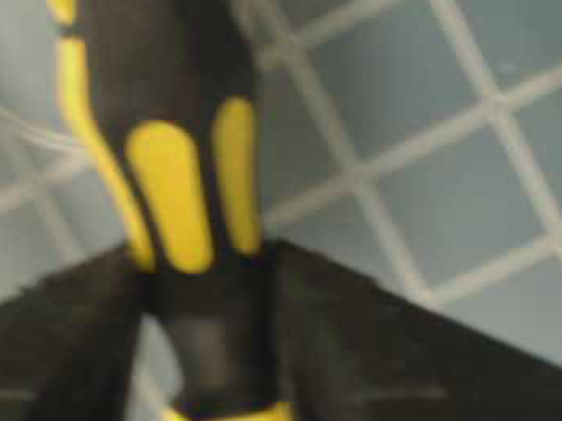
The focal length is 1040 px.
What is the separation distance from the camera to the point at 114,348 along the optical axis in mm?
122

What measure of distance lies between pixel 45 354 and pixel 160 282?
0.121ft

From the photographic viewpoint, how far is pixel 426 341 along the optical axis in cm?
10.3

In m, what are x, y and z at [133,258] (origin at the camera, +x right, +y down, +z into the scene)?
(-0.020, 0.006, 0.137)

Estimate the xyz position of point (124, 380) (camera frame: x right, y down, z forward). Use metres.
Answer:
(-0.020, 0.021, 0.130)

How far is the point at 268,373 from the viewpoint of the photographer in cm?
13.8

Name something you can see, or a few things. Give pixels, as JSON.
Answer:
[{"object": "screwdriver", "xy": [164, 135]}]

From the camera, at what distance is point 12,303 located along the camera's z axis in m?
0.115

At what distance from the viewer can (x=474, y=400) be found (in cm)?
8.8

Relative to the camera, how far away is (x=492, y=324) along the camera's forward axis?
0.201 metres

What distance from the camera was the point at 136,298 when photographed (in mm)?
134

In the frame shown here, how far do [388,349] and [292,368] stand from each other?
28 millimetres

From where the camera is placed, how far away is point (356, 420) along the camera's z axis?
0.295ft
